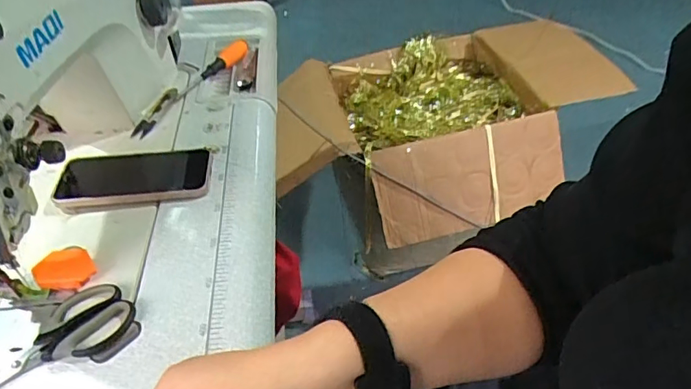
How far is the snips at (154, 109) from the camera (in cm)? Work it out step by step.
Edge pixels: (174, 87), (135, 137)
Actual span ≈ 8.0 cm
Span in the image = √((174 − 135)² + (137 − 87)²) = 63 px
Focal length ≈ 510 px
Distance from the camera = focal length × actual span ÷ span in the image = 510 × 8.0 ÷ 63 = 64.8 cm
